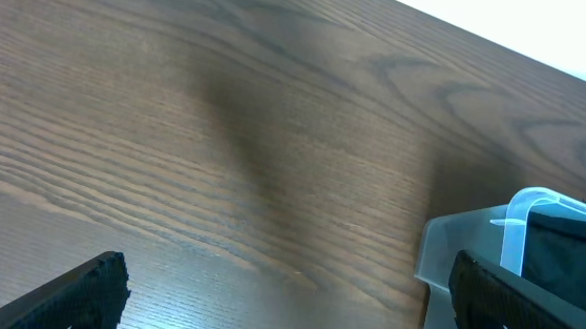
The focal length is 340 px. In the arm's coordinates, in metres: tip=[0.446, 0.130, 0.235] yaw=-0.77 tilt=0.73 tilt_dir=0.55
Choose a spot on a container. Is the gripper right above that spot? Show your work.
Container: pixel (485, 231)
Spot straight below the gripper: (226, 243)
Error right in the picture ≈ 0.196 m
Error up in the picture ≈ 0.012 m
Picture right, in the arm's axes = (cos(yaw), sin(yaw)) = (cos(-0.77), sin(-0.77)) = (0.718, -0.696)
Picture up, in the arm's axes = (-sin(yaw), cos(yaw)) = (0.696, 0.718)
Move = error right × picture right + error up × picture up = 0.196 × (0.718, -0.696) + 0.012 × (0.696, 0.718) = (0.149, -0.128) m
Target = tip + move = (0.446, 0.130) + (0.149, -0.128) = (0.595, 0.002) m
Length of the move = √(0.149² + (-0.128)²) = 0.196 m
Lined up (within 0.02 m)? 0.196 ≥ 0.02, so no
